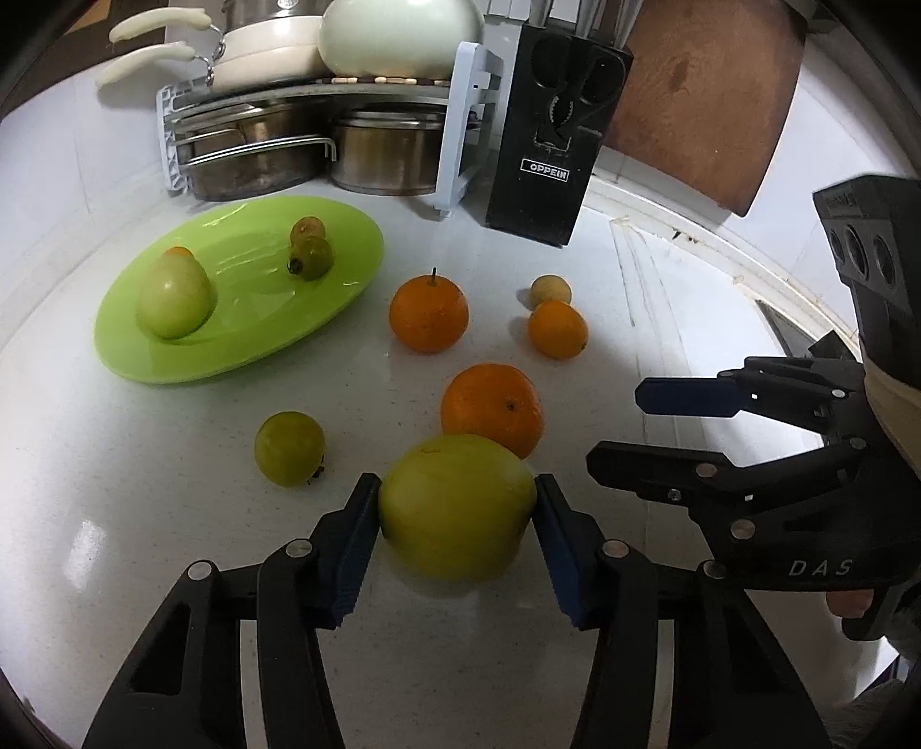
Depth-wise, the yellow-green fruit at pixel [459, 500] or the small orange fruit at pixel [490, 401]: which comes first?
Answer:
yellow-green fruit
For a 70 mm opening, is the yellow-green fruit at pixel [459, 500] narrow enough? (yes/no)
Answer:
Yes
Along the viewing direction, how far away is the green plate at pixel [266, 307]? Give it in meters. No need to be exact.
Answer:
0.19
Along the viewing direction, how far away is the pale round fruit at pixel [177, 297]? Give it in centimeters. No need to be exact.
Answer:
15
